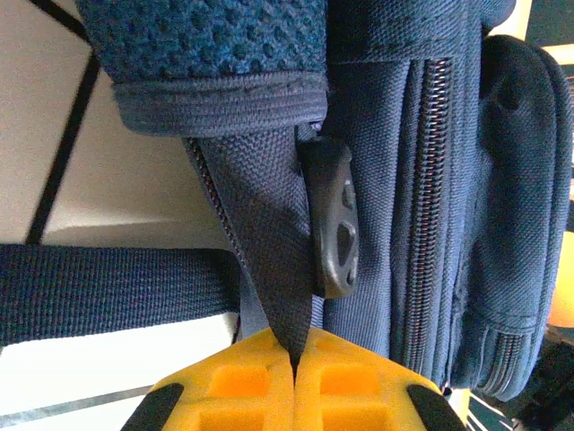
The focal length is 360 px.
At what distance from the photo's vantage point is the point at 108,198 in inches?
4.08

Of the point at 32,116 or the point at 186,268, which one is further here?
the point at 186,268

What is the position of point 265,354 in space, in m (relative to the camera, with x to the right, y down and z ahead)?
(-0.004, 0.029, 0.076)

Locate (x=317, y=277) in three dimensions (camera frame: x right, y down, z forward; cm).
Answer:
(0.7, 1.3, 7.6)

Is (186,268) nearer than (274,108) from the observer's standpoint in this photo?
No

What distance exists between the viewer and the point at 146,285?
10.8 centimetres

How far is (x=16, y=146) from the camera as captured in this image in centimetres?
8.2

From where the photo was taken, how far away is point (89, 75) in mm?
94

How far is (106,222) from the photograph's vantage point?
4.08 inches

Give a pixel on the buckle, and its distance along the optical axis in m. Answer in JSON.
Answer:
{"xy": [336, 215], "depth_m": 0.074}

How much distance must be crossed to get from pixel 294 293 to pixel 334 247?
1.3 cm

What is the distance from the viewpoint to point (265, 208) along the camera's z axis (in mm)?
68

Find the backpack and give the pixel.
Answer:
(448, 135)

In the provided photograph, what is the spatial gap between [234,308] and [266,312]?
61 mm

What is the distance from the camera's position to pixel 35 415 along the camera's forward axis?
9.2 cm

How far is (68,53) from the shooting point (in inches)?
3.50

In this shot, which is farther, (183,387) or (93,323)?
(93,323)

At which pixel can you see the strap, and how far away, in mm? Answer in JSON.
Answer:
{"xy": [269, 260], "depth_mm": 72}

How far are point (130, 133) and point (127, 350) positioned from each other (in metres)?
0.069

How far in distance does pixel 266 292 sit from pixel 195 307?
0.055 m
